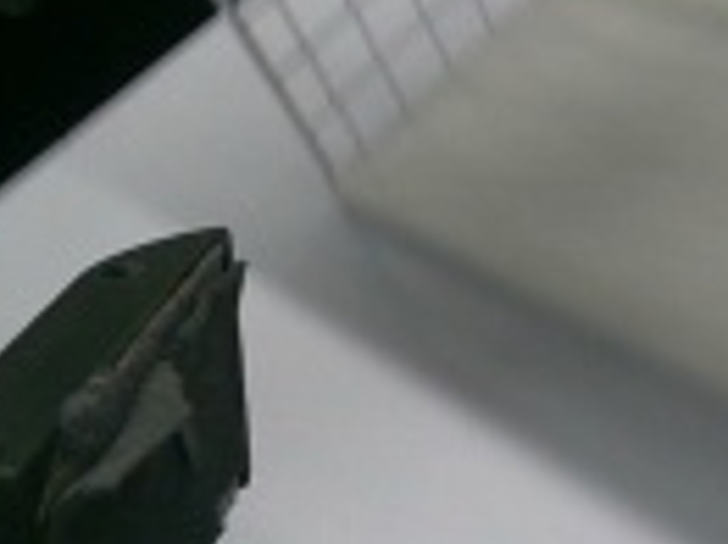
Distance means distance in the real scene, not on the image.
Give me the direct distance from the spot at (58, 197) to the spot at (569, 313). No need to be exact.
11 inches
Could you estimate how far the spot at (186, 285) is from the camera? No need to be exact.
4 inches
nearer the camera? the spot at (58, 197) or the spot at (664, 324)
the spot at (664, 324)
